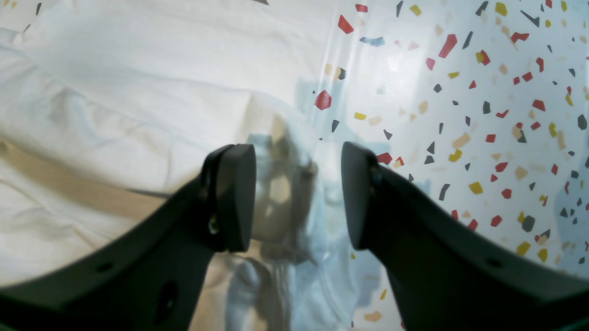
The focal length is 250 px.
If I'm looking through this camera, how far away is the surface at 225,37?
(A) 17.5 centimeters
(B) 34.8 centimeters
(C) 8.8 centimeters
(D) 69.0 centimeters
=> (A)
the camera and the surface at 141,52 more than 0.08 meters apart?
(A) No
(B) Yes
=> (B)
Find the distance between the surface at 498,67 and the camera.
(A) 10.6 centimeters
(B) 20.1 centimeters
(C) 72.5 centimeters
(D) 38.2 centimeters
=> (B)
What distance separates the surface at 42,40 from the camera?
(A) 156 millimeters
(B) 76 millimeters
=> (A)
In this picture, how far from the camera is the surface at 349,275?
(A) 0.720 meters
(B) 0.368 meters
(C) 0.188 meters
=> (C)
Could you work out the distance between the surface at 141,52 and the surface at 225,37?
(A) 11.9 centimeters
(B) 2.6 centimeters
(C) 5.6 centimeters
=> (C)
